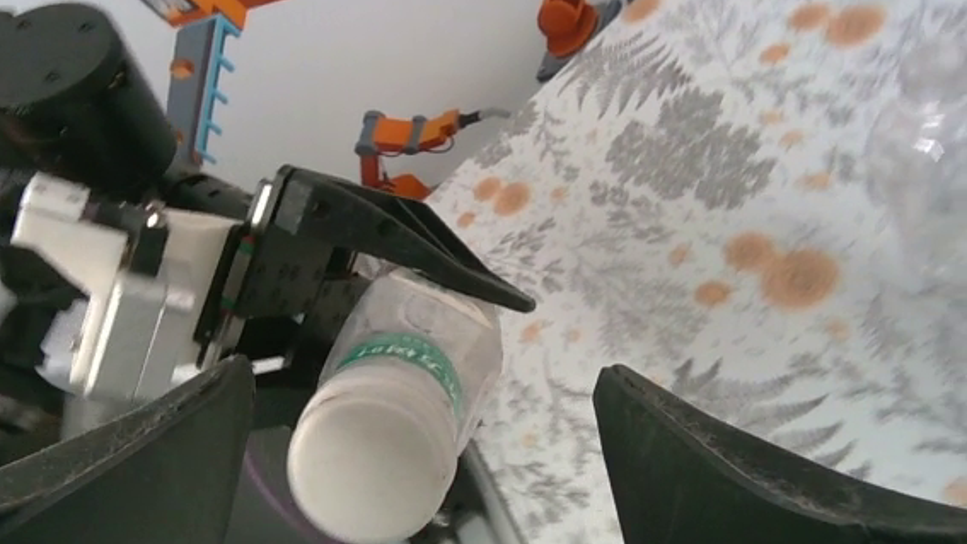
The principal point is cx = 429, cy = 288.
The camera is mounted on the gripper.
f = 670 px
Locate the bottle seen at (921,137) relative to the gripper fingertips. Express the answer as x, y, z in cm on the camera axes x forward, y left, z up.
(15.3, -22.6, 8.8)
